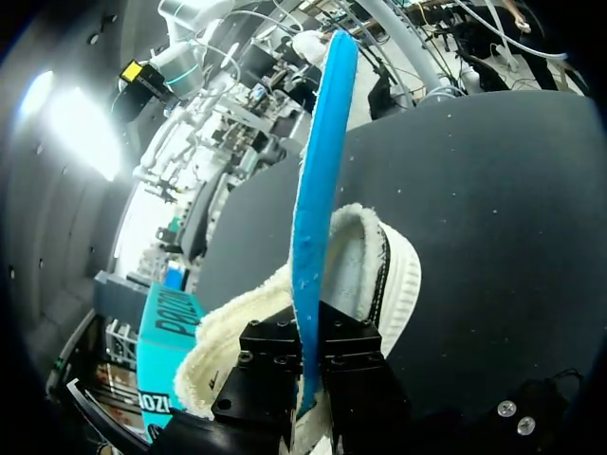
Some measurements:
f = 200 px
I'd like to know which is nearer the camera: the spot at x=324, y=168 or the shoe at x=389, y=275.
spot at x=324, y=168

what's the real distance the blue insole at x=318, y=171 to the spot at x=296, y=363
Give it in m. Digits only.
0.074

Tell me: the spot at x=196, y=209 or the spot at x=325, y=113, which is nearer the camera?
spot at x=325, y=113

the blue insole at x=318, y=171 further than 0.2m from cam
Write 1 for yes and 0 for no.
0

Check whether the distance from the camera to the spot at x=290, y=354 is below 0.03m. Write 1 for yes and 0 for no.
0

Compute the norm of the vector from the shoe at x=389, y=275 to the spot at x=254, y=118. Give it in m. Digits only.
2.183

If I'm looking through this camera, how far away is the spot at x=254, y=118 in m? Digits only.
1.799

